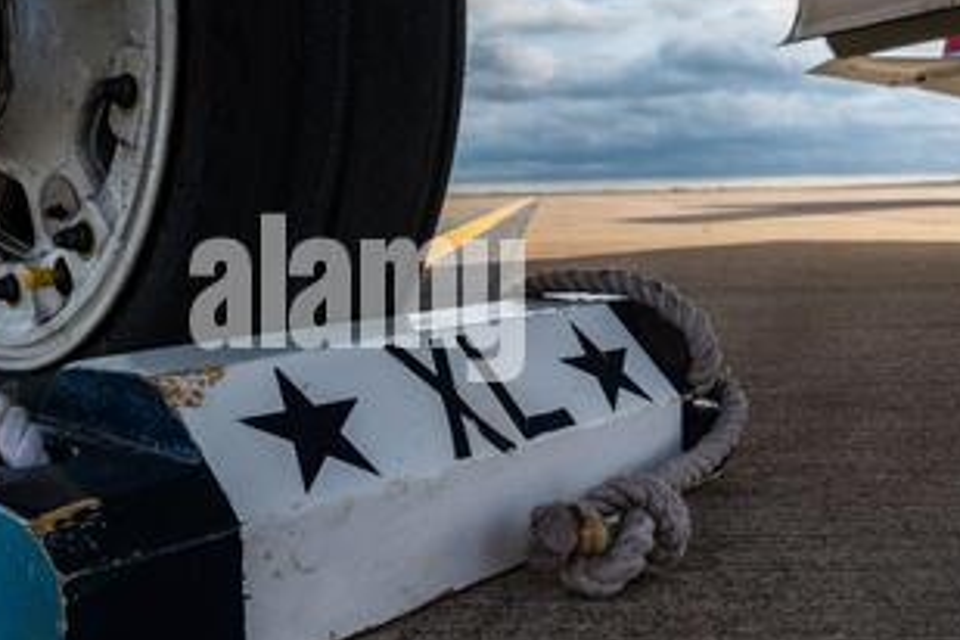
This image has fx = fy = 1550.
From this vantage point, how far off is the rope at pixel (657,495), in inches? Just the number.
30.1

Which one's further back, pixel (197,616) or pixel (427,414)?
pixel (427,414)

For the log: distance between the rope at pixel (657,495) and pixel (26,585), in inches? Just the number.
12.5

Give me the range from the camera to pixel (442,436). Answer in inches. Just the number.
29.1

